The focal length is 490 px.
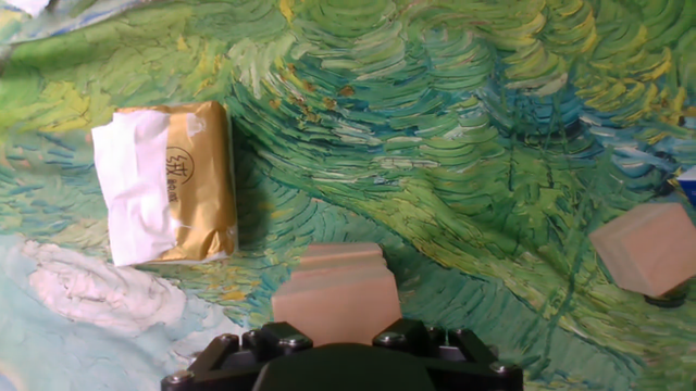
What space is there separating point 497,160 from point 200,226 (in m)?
0.282

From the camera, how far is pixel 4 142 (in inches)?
18.24

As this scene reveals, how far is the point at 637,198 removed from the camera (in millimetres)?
477

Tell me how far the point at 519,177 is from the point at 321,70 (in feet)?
0.716

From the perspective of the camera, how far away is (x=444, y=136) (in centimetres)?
47.6

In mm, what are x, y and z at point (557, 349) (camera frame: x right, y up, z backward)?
(195, -150, -468)

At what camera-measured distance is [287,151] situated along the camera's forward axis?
47.2cm

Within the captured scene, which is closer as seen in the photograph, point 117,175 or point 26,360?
point 117,175

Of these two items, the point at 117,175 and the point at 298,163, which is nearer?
the point at 117,175

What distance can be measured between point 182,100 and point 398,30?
220 millimetres

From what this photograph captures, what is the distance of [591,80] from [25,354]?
0.596 m

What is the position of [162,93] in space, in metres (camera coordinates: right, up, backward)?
(-0.181, 0.093, -0.472)

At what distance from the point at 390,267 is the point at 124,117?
270 mm

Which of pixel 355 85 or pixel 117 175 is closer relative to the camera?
pixel 117 175

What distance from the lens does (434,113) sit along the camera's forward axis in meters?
0.479

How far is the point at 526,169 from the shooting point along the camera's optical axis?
18.75 inches

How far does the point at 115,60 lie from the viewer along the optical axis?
0.472 m

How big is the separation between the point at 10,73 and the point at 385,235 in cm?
38.8

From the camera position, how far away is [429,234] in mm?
468

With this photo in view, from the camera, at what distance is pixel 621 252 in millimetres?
434

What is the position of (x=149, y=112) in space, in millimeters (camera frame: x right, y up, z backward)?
(-168, 65, -411)
